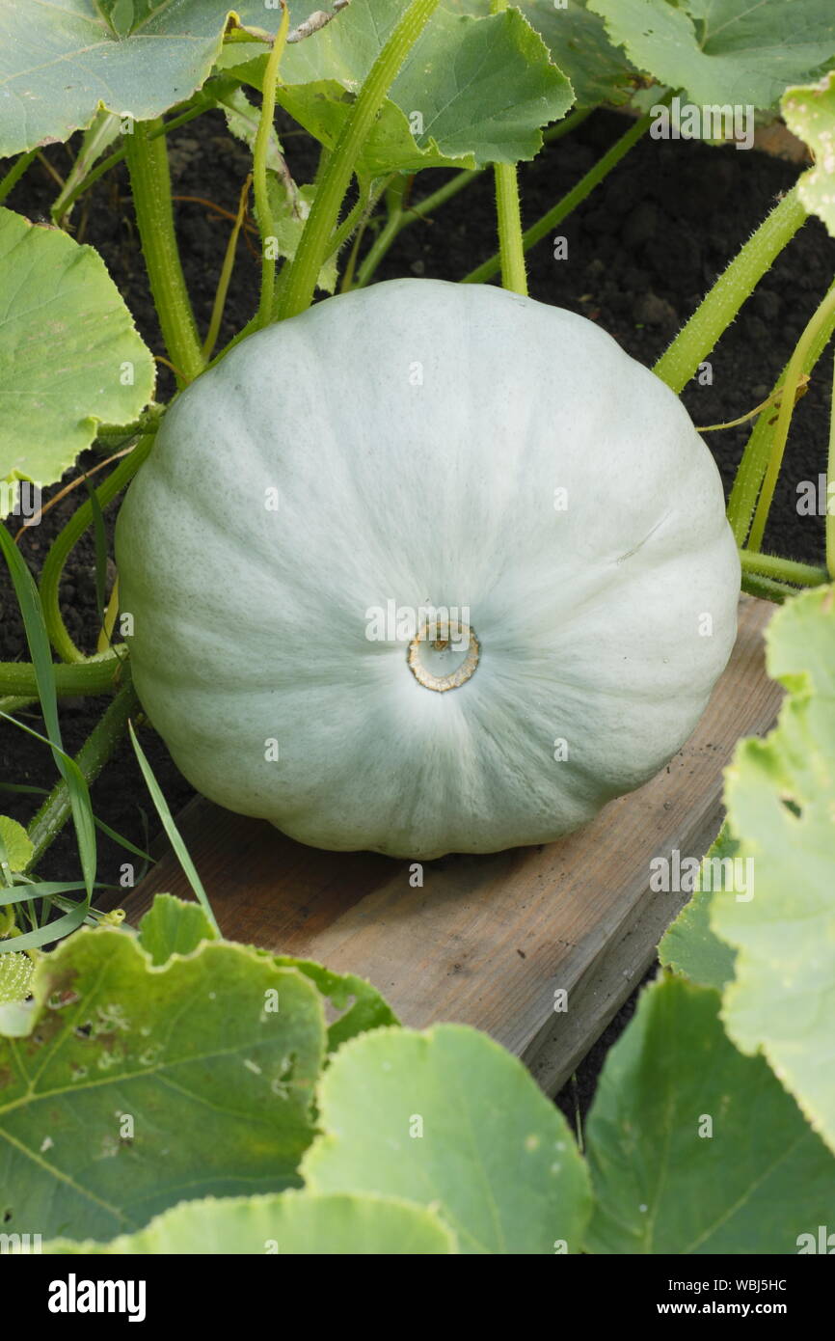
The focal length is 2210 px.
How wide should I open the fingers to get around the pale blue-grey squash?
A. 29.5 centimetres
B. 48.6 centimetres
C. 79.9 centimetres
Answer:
A.
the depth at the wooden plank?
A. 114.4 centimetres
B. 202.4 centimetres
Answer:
A.
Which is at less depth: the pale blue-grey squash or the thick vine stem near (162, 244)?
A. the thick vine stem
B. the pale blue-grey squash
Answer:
B.
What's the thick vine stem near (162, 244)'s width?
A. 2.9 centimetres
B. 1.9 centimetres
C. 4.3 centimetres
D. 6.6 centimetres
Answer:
B.
